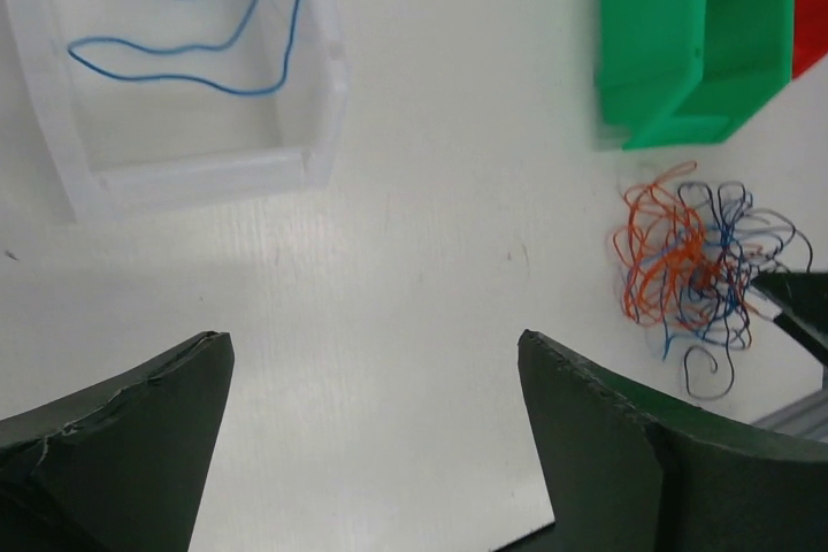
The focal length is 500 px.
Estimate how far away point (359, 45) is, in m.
0.301
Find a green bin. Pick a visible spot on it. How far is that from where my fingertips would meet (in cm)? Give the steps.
Where the fingertips would meet: at (372, 343), depth ≈ 14.9 cm
Green bin: at (695, 71), depth ≈ 32.1 cm
Ahead = object depth − fingertip depth = 32.1 − 14.9 = 17.2 cm
Right of the fingertips ≈ 21.2 cm
Down from the fingertips ≈ -15.8 cm
Distance = √(ahead² + right² + down²) = √(17.2² + 21.2² + (-15.8)²) = 31.5 cm
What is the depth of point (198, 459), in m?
0.121
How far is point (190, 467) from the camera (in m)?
0.116
